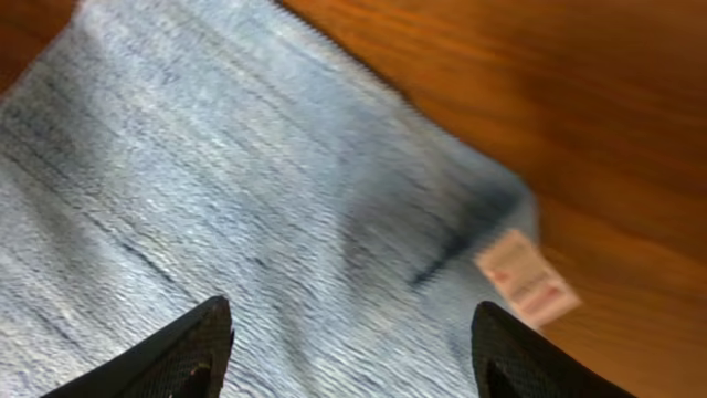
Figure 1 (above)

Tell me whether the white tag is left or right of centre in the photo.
Right.
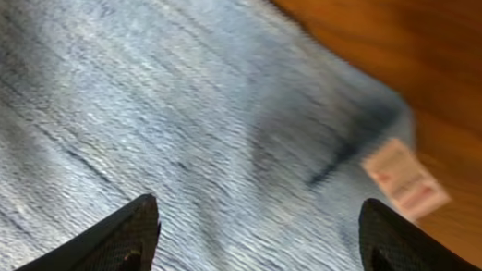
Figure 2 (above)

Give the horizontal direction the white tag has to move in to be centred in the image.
Left.
